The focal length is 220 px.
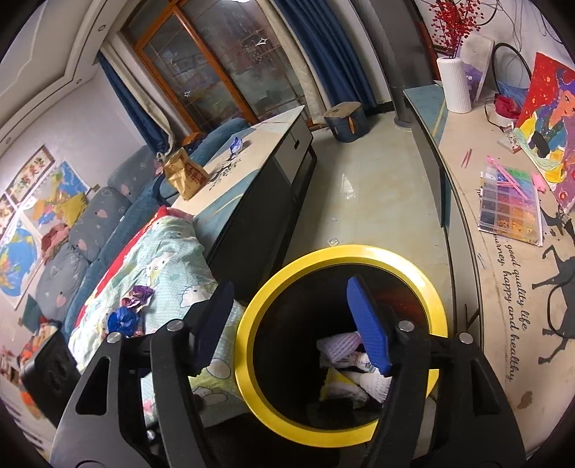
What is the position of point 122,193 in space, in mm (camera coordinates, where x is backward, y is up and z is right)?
(-2283, 466, -2171)

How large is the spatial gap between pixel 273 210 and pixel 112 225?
2349mm

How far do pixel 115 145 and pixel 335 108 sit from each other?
10.289 ft

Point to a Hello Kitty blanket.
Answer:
(158,266)

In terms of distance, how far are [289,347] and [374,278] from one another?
0.19 metres

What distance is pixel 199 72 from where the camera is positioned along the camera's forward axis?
6.350ft

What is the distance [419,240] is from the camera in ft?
2.55

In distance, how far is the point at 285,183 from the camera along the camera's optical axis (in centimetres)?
113.0

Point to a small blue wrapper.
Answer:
[235,144]

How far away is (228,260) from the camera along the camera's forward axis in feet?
2.39

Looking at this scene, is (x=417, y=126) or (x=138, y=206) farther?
(x=138, y=206)

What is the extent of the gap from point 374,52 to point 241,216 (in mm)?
1414

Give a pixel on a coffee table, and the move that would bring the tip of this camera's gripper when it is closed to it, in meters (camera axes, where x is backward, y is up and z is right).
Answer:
(251, 151), offset (-0.998, 0.452, -0.194)

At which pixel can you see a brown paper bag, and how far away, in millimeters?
(183, 174), 1043 millimeters

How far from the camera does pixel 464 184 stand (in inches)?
13.72

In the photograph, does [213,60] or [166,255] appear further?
[213,60]

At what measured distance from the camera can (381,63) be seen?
108.9 cm

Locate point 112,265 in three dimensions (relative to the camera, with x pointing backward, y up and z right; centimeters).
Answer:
(-70.9, -15.0, -73.7)

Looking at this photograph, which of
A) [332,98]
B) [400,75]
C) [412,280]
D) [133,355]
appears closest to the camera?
[133,355]

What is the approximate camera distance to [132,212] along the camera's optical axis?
1961 mm

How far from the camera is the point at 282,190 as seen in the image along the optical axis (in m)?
1.10
